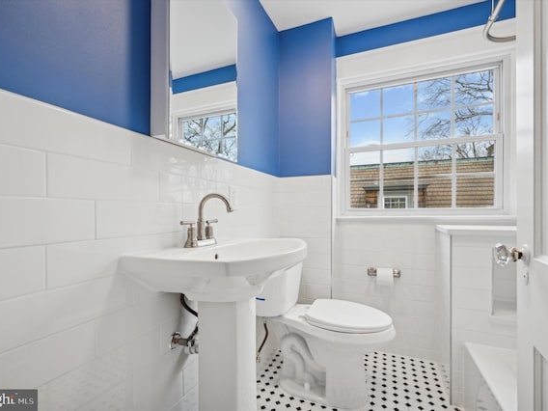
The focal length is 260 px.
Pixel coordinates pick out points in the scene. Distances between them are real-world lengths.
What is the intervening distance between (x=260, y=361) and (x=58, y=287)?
4.62 feet

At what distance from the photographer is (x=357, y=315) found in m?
1.47

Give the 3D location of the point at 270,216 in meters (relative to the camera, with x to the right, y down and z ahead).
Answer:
(-0.02, 0.08, 1.95)

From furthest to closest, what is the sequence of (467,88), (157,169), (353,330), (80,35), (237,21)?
(467,88), (237,21), (353,330), (157,169), (80,35)

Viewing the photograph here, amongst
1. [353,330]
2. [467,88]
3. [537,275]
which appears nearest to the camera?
[537,275]

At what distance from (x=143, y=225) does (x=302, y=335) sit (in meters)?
1.13

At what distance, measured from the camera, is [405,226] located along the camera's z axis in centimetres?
188

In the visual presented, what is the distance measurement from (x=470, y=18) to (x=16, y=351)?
2.83m

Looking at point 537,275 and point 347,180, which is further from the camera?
point 347,180

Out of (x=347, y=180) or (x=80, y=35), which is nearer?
(x=80, y=35)

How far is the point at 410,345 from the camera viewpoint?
6.10ft

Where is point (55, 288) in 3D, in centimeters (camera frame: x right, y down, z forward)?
(-56, 22, 68)

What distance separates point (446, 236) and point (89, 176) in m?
1.75

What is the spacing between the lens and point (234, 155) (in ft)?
4.68

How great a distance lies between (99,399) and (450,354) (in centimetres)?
167

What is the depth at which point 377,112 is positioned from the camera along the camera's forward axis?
216cm

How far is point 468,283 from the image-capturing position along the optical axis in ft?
4.58

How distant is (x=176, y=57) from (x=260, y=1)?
3.98 ft

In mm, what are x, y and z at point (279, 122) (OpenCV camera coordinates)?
(46, -695, 2153)

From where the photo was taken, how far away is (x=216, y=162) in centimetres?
132

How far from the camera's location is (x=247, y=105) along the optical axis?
1.67m

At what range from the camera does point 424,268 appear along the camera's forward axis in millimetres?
1820
